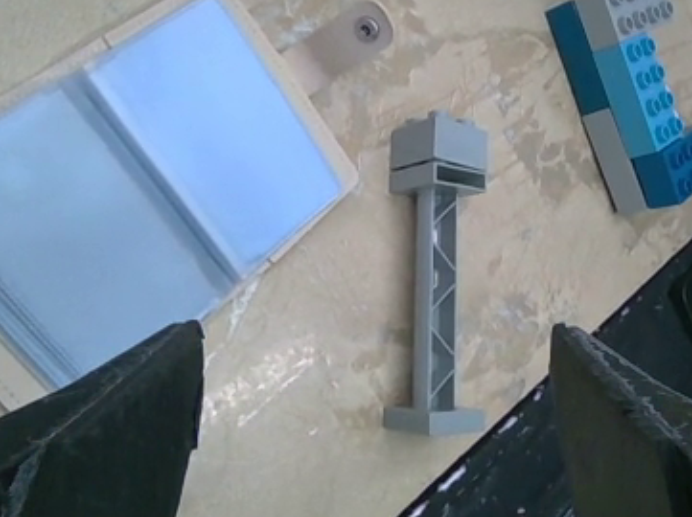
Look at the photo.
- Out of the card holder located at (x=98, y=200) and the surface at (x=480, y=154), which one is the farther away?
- the surface at (x=480, y=154)
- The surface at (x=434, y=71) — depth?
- about 36.1 centimetres
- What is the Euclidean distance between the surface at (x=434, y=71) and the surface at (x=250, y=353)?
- about 16.4 centimetres
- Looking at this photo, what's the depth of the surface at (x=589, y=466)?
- about 11.5 centimetres
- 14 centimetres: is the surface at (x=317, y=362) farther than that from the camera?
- yes
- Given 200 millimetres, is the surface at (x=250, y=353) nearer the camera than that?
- no
